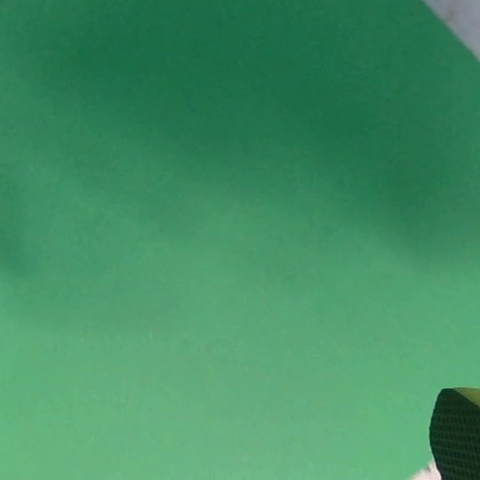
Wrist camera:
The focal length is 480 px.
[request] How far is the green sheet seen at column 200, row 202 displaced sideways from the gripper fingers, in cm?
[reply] Left 0.1 cm
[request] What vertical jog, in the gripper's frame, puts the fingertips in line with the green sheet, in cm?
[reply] Up 2.8 cm
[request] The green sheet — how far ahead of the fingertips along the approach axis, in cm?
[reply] 3.8 cm
